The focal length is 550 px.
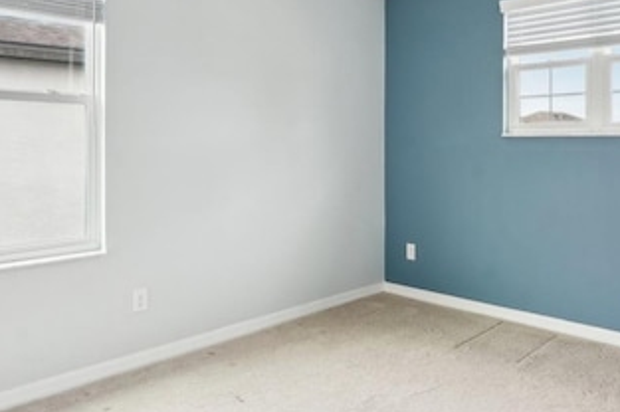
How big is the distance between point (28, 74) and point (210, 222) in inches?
47.7

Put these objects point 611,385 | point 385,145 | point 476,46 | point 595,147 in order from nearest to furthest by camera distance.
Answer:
1. point 611,385
2. point 595,147
3. point 476,46
4. point 385,145

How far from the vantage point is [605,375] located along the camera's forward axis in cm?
271

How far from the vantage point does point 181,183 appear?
3.39 metres

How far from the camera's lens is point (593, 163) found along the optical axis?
3097 millimetres

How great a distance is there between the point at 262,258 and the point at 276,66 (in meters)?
1.27

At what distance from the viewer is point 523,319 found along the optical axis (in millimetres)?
3564

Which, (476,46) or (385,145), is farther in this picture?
(385,145)

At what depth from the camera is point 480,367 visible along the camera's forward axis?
9.71ft

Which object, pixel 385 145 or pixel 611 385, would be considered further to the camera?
pixel 385 145

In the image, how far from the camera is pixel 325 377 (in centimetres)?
299

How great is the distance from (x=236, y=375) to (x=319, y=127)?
69.0 inches

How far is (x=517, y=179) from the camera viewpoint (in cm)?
352

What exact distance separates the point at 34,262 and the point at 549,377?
2585 millimetres

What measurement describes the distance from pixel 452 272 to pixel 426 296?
32 cm

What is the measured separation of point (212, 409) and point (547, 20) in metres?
2.90

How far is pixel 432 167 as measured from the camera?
13.4 ft

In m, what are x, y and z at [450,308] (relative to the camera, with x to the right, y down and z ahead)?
(1.04, 0.74, 3.99)

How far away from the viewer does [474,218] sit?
382 cm

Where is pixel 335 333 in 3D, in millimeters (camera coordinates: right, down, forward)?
(195, 795, 3623)

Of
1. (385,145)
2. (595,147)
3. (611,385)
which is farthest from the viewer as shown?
(385,145)

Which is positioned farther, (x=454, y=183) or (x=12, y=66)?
(x=454, y=183)

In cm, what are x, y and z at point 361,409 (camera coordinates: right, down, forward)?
(26, 92, 262)
